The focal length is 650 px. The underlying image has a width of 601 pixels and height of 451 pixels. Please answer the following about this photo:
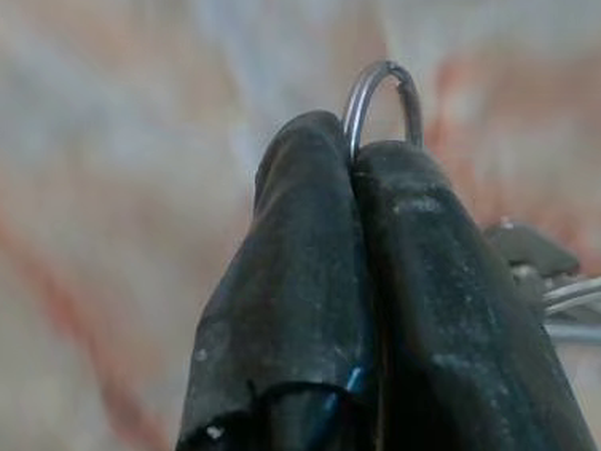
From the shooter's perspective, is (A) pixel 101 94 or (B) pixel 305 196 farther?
(A) pixel 101 94

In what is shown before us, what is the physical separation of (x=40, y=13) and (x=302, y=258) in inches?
5.29

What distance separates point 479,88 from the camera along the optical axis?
206 mm

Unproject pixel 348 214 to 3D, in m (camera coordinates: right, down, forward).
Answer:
(0.005, -0.001, 0.069)

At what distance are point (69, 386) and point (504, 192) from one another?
17.6 centimetres

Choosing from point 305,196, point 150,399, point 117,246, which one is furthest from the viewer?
point 150,399

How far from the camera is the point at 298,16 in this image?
0.179 metres

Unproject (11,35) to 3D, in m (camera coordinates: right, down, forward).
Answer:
(-0.074, -0.049, 0.165)

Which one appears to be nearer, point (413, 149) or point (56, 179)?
point (413, 149)

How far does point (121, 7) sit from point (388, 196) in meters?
0.123

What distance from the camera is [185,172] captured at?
20.1cm

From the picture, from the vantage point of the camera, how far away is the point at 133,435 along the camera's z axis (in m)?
0.268

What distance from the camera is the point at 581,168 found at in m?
0.236

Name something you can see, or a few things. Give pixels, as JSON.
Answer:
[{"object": "key ring", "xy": [384, 93]}]

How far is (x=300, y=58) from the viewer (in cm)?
18.7

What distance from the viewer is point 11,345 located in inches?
8.91

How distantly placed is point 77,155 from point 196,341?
0.142 meters

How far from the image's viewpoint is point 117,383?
24.9cm
